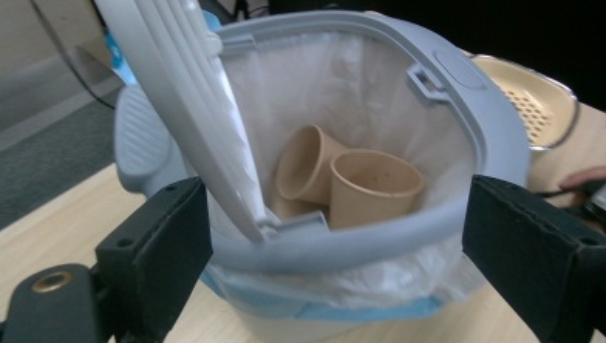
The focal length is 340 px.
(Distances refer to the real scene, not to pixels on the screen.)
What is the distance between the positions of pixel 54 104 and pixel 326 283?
1742 mm

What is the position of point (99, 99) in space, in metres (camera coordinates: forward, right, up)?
(1.427, -0.872, 0.309)

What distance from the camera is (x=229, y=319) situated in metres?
0.35

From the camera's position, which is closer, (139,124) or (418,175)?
(139,124)

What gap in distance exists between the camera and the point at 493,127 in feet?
0.60

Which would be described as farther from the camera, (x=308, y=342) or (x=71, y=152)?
(x=71, y=152)

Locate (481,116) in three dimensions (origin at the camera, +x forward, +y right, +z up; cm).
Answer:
(18.6, 10.0, 3.1)

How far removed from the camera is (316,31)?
0.831ft

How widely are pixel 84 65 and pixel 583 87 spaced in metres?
1.93

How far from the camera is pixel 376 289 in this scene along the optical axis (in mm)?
146

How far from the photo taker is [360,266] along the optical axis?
14.1cm

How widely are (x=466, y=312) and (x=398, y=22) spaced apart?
30.9 centimetres

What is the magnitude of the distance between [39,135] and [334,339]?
4.977ft

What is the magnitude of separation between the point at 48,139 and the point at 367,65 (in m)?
1.50

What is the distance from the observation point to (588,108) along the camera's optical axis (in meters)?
0.58

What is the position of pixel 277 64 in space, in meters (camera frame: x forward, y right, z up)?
(0.266, -0.020, 0.085)

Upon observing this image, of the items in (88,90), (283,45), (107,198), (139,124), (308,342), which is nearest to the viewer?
(139,124)

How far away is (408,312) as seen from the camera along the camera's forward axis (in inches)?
8.86

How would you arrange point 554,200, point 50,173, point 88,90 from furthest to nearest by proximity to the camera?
point 88,90 → point 50,173 → point 554,200

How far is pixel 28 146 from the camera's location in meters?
1.31

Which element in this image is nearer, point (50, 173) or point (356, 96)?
point (356, 96)

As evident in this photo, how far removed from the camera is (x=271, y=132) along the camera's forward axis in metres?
0.32

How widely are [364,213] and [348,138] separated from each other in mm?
97
